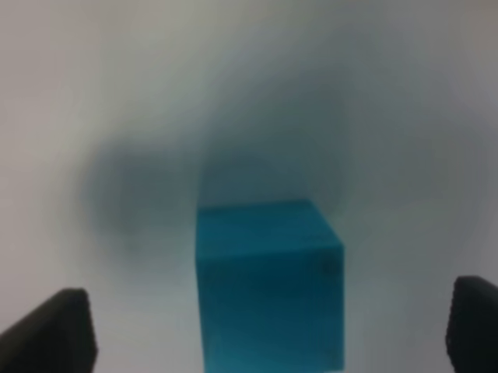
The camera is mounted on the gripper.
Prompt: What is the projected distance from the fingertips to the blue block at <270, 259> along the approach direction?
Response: 0.8cm.

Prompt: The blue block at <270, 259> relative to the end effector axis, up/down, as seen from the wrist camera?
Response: 0.8cm up.

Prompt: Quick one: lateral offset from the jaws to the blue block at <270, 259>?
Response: 0.3cm to the right.

